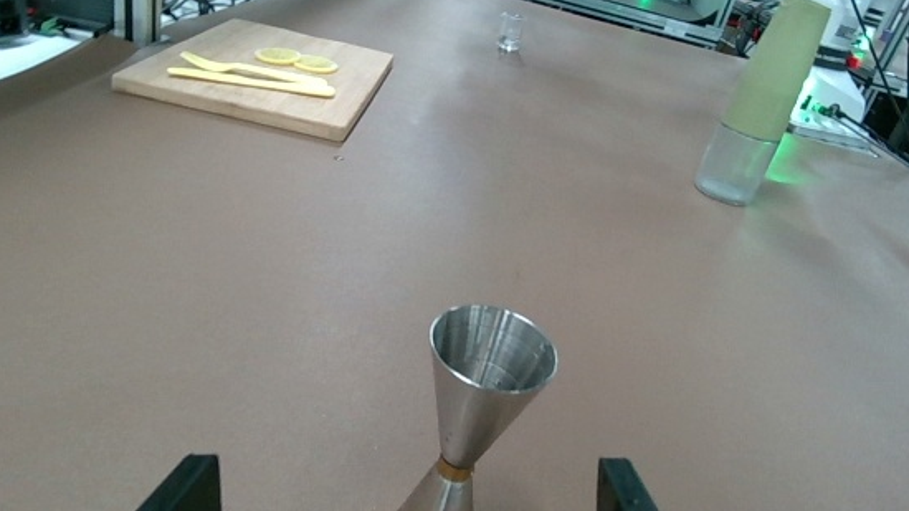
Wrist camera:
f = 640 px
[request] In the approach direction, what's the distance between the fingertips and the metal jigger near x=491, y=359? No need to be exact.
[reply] Approximately 0.08 metres.
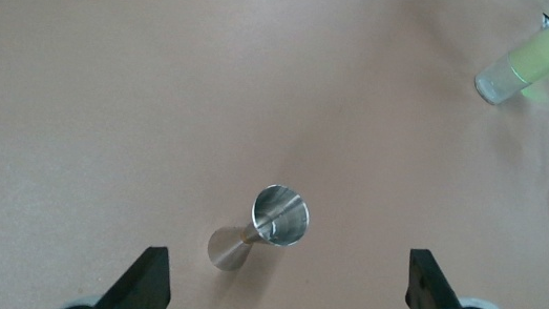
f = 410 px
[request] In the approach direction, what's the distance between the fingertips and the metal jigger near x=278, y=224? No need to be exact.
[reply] Approximately 0.16 metres.
